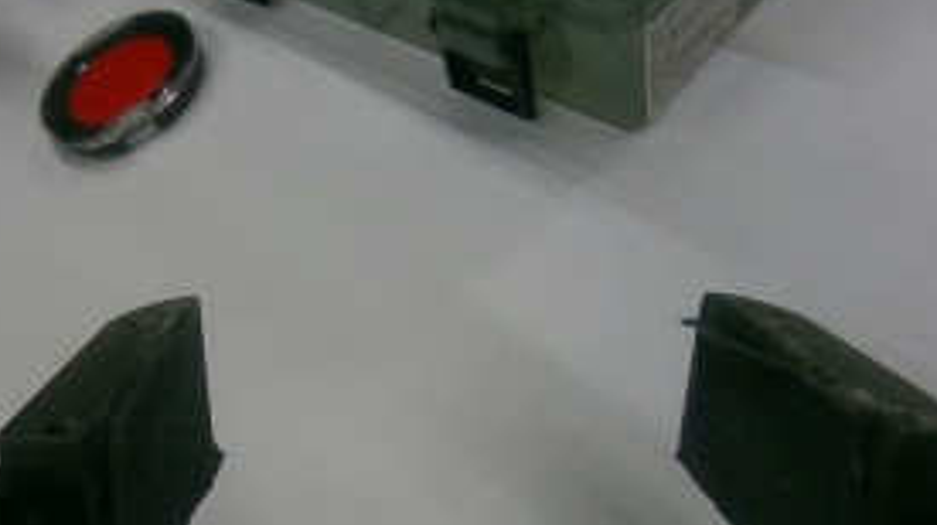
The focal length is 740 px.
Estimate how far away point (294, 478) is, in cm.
16.2
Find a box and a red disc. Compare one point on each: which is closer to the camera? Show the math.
Box: at (587, 28), depth: about 15.2 cm
Red disc: at (120, 80), depth: about 24.7 cm
Depths: 15.2 < 24.7
Answer: box
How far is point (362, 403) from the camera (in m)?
0.17
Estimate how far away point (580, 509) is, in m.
0.14
